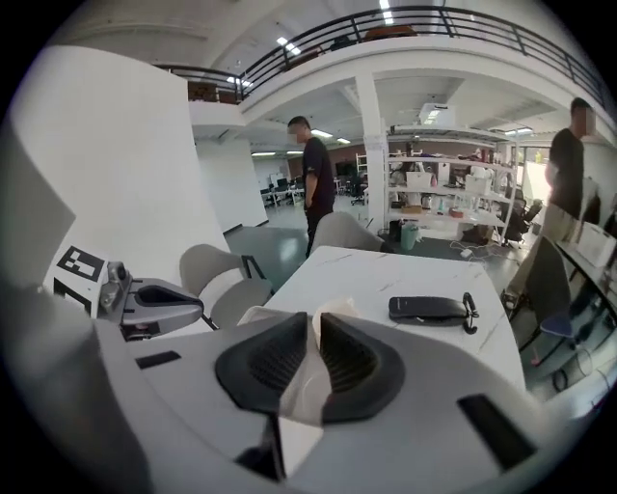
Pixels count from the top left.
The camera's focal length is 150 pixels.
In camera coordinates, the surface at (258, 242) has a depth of 126.3 inches.
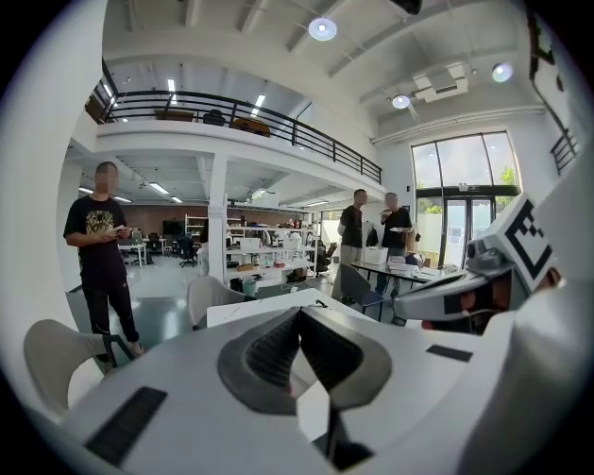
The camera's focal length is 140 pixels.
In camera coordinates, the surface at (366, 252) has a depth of 73.9 inches.
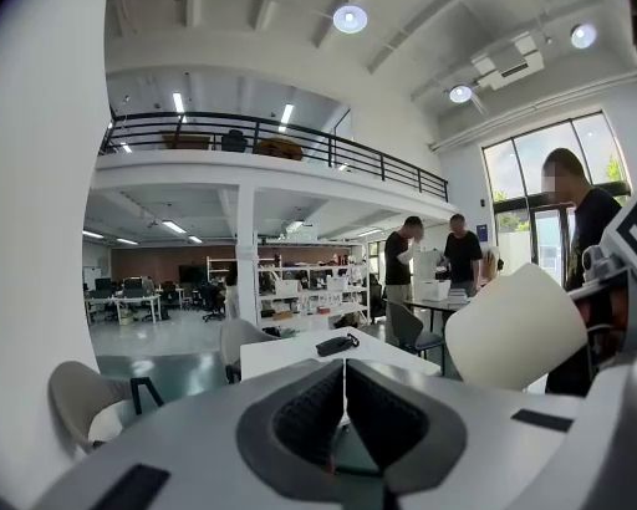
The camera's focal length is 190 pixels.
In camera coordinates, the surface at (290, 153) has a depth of 128.0 inches.
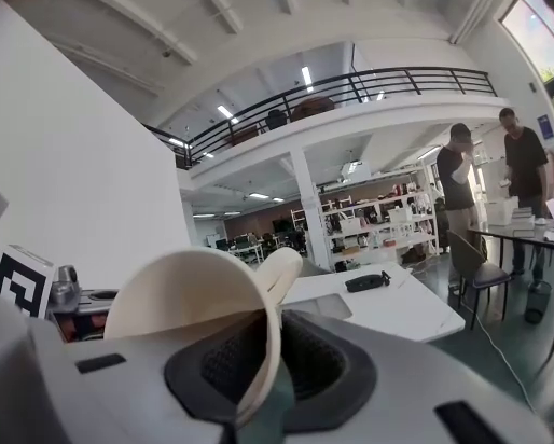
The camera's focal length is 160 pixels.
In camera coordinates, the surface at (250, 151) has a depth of 116.7 inches.
